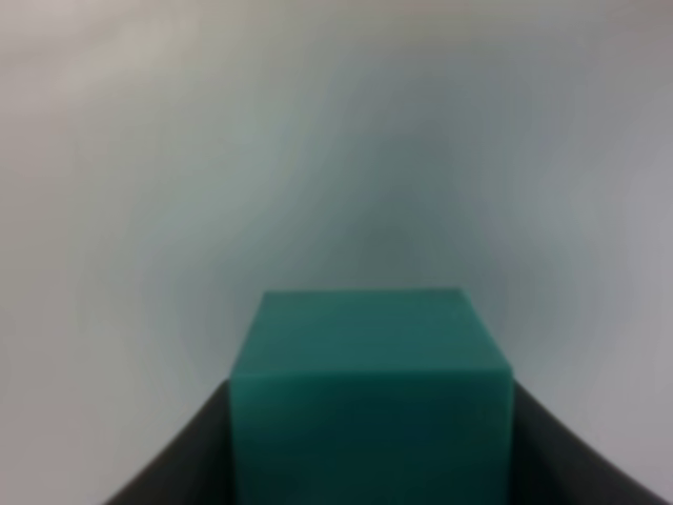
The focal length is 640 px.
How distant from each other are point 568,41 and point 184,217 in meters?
0.155

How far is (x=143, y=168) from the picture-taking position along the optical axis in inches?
8.73

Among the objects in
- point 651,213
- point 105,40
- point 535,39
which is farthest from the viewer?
point 651,213

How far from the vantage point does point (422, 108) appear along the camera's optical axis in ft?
0.773

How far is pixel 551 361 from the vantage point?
0.286m

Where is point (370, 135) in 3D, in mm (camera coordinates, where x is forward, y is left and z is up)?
(235, -12, 43)

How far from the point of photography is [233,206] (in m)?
0.233

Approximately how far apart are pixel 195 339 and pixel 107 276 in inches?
1.58

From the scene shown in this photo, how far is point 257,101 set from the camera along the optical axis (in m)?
0.223

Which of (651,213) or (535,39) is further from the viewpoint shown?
(651,213)

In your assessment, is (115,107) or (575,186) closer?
(115,107)

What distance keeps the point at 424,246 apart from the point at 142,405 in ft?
0.544

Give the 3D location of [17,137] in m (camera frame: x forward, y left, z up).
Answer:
(0.210, 0.105, 0.038)

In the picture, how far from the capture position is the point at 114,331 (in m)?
0.239

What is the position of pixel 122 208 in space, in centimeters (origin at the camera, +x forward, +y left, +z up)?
(22.5, 7.5, 1.6)

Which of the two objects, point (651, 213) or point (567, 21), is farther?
point (651, 213)

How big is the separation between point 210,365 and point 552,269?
0.479ft

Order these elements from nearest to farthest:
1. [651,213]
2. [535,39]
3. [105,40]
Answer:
[105,40] → [535,39] → [651,213]

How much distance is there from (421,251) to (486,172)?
4.0 centimetres

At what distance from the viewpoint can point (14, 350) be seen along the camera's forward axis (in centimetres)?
23.4

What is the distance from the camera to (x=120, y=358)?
24.3 cm

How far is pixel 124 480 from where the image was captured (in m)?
0.094

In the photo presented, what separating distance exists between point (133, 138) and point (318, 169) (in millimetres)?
65
